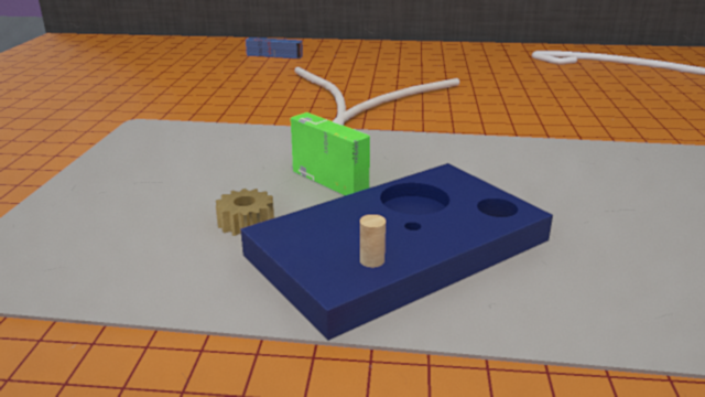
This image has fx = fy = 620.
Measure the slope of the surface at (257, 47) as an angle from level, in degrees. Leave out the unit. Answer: 90
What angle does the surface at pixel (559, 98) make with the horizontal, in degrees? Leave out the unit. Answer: 0
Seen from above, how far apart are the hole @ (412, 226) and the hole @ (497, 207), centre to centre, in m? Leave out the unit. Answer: 0.053
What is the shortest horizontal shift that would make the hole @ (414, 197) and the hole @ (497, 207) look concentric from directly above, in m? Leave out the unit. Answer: 0.047
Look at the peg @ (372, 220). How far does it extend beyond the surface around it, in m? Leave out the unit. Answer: 0.022
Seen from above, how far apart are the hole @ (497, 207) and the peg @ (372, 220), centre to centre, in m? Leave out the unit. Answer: 0.090
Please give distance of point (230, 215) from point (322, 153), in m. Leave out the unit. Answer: 0.081
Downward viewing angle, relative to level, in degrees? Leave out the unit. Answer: 27
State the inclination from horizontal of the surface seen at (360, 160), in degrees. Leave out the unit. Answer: 90
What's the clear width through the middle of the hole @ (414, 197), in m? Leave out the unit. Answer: 0.040
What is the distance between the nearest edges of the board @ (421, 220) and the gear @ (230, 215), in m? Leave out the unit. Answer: 0.015
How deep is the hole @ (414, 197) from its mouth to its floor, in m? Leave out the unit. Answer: 0.009
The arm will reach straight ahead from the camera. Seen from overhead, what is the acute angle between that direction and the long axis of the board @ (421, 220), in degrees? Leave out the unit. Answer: 55
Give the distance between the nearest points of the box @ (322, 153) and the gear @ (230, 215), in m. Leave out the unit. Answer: 0.047
